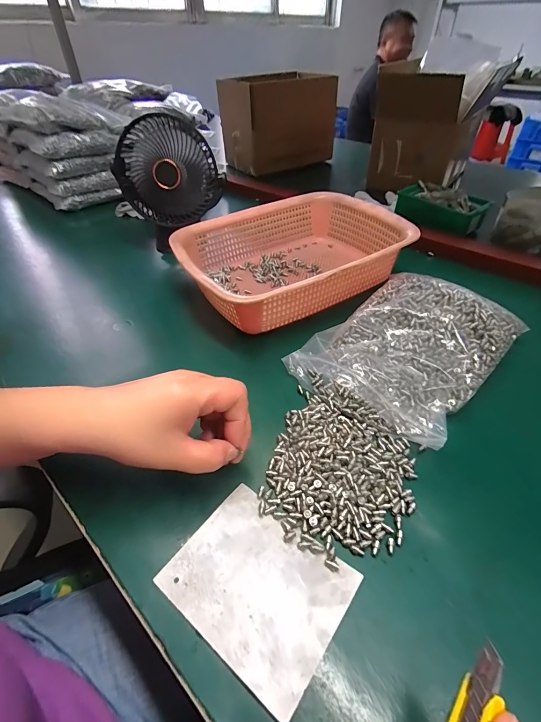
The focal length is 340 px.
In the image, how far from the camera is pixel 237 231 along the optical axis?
1.726ft

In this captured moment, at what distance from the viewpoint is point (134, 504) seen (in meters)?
0.302

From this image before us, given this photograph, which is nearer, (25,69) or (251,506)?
(251,506)

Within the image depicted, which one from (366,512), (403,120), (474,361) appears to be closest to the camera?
(366,512)

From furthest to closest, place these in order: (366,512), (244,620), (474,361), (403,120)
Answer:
(403,120), (474,361), (366,512), (244,620)

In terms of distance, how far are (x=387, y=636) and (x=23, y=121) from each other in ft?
3.029

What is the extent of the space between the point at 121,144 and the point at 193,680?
0.601 meters

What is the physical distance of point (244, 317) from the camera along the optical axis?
0.391m

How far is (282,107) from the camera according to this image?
0.851 m

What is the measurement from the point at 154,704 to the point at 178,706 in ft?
0.080

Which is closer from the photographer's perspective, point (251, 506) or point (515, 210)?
point (251, 506)

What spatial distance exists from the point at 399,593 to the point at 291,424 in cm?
14.7

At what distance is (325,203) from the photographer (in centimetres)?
56.5

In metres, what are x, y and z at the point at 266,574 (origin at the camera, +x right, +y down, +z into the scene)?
(-0.003, 0.144, 0.230)

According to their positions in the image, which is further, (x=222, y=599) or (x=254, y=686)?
(x=222, y=599)

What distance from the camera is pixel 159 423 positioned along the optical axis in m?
0.222

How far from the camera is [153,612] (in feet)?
0.710

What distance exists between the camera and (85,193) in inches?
28.53

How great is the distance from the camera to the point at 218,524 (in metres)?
0.256

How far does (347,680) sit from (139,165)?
0.625 metres

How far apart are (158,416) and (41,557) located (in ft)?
1.477

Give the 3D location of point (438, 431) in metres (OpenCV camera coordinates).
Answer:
(0.148, 0.062, 0.300)

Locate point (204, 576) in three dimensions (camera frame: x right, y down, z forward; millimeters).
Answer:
(-44, 145, 231)
